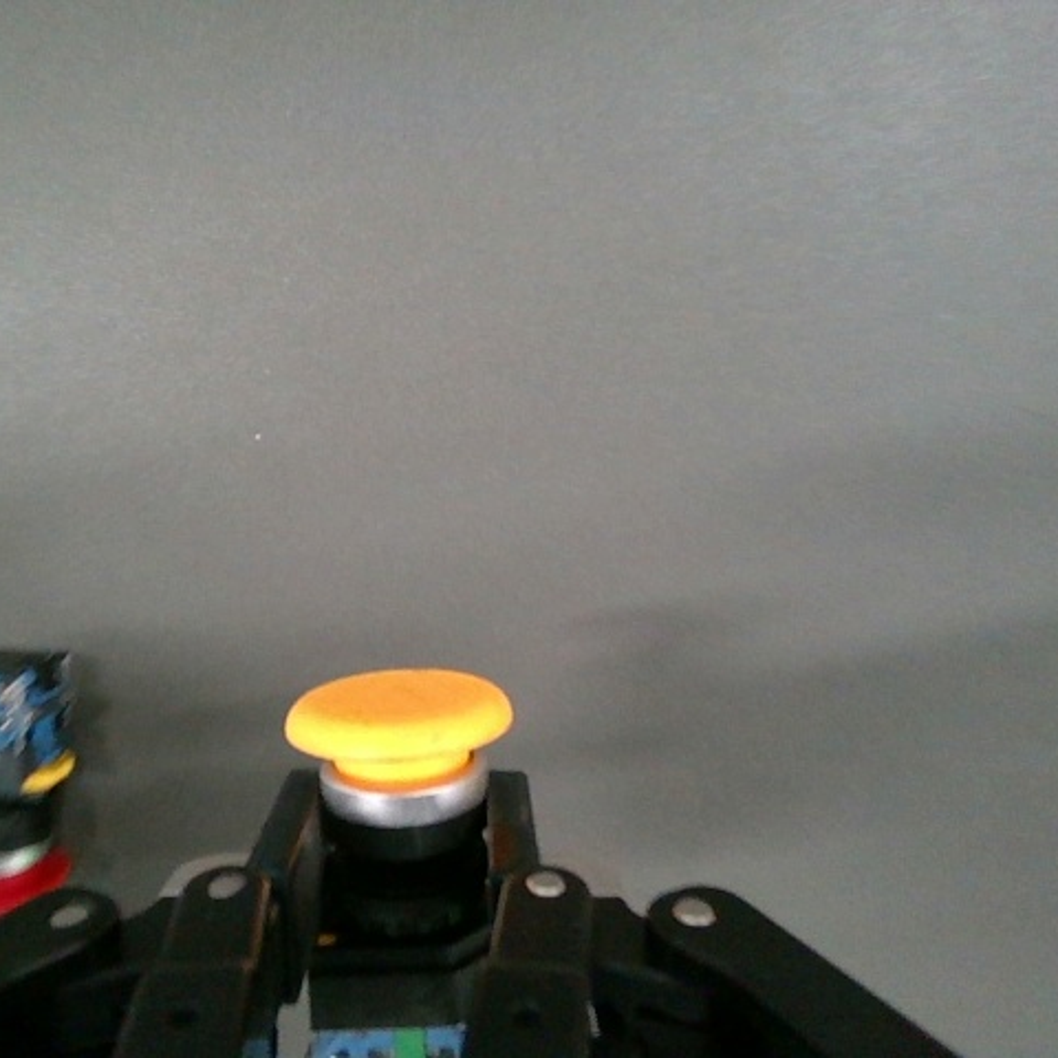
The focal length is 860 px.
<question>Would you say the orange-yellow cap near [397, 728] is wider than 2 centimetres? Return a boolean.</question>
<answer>True</answer>
